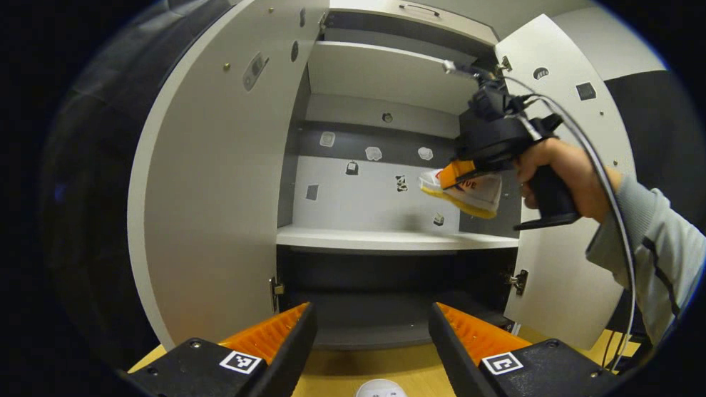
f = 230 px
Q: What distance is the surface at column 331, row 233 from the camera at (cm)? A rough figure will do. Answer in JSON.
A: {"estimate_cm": 42}
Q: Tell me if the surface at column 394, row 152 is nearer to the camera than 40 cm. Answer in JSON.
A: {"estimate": false}
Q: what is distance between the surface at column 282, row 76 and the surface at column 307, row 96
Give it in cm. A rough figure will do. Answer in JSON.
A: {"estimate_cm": 35}
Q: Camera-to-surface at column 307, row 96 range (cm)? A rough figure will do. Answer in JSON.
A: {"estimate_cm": 55}
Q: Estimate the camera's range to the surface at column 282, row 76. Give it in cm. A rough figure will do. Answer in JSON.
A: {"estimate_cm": 23}
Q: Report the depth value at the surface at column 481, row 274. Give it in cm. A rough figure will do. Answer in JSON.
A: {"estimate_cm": 45}
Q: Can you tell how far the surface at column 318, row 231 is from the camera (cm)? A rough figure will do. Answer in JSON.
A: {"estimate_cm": 44}
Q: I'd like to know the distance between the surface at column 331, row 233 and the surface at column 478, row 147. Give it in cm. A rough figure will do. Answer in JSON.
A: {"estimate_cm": 31}
